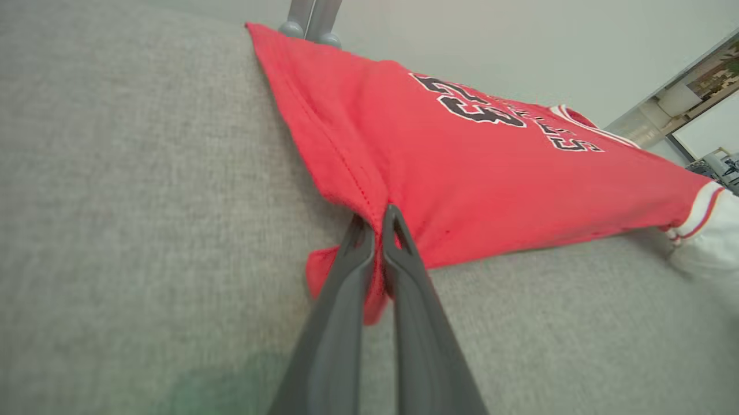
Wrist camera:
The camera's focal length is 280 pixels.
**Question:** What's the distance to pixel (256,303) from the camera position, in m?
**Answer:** 0.086 meters

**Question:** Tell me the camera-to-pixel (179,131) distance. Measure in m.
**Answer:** 0.108 meters

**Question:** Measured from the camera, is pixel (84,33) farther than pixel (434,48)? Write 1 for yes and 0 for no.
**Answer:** 0

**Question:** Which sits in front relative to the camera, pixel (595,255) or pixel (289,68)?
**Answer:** Pixel (289,68)

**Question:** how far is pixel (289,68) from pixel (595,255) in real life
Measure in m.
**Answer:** 0.230 meters

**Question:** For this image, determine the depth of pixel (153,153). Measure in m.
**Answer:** 0.099 meters

